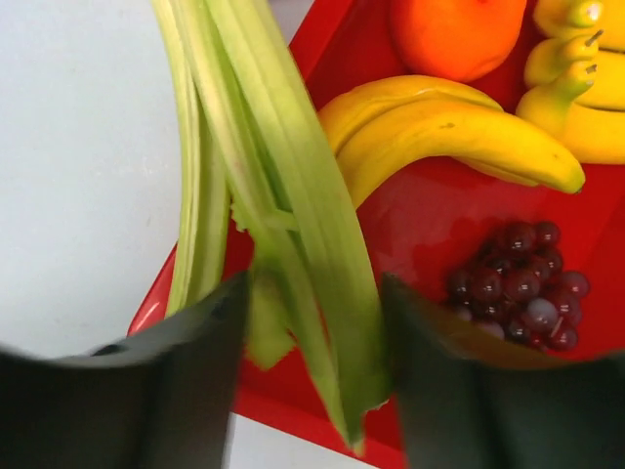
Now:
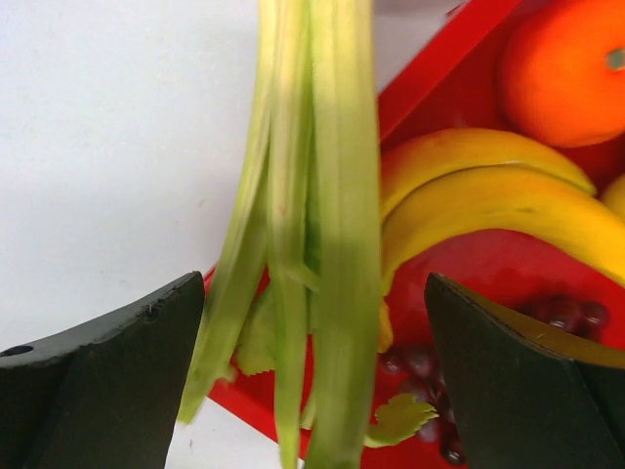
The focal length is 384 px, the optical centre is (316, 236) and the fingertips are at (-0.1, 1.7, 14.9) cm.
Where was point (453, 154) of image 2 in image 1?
[369, 95]
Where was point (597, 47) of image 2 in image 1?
out of view
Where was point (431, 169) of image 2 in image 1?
[354, 114]
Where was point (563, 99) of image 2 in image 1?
[450, 31]
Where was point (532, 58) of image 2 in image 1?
[413, 3]
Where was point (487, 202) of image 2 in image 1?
[412, 127]
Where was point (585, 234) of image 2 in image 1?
[507, 136]
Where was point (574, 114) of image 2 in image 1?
[464, 43]
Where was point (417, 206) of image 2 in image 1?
[353, 149]
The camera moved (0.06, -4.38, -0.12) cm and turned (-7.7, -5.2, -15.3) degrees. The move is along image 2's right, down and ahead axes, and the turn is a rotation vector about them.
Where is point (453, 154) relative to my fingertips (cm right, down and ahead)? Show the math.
Same point in image 1: (369, 95)
Lens distortion: small
With the camera's turn undone = (369, 95) rotated by (7.7, 5.2, 15.3) degrees = (455, 56)
Disparity in y = 56 − 154 = -98 px
Pixels from centre = 56 − 236 = -180 px
Depth = (focal length × move down − pixels from centre × move ahead) ÷ disparity = (384 × (-4.38) − (-180) × (-0.12)) ÷ (-98) = (-1681.92 − 21.6) ÷ (-98) = -1703.52 ÷ (-98) = 17.4 cm
Right of the camera = (x − centre x) × depth ÷ focal length = (453 − 316) × 17.4 ÷ 384 = 6.2 cm
Down from the camera = (y − centre y) × depth ÷ focal length = (154 − 236) × 17.4 ÷ 384 = -3.7 cm
Offset = (right, down, depth) − fingertips = (6.2, -3.7, 17.4) − (-0.1, 1.7, 14.9) = (6.3, -5.4, 2.5) cm
Is that point where the fingertips would close? no
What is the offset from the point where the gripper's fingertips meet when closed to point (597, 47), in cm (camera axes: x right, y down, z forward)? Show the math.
Same point in image 1: out of view, so can't triangulate
Depth by eye ≈ 16.9 cm
Right of the camera ≈ 12.5 cm
Down from the camera ≈ -8.5 cm
Offset = (right, down, depth) − fingertips = (12.5, -8.5, 16.9) − (-0.1, 1.7, 14.9) = (12.6, -10.2, 2.0) cm
Is that point where the fingertips would close? no
